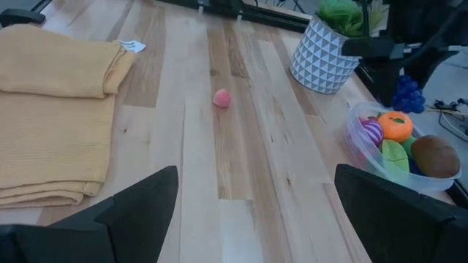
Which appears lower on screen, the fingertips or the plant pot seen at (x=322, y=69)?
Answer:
The fingertips
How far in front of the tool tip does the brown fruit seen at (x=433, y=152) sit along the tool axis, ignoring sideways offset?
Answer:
21.7 centimeters
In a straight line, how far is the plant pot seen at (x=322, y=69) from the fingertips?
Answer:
42.4 centimeters
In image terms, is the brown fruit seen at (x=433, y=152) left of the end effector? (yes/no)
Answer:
No
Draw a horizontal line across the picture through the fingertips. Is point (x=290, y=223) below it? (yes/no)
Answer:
Yes
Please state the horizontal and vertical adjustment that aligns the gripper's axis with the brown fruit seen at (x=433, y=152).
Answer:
Right 27.8 centimeters, down 9.1 centimeters
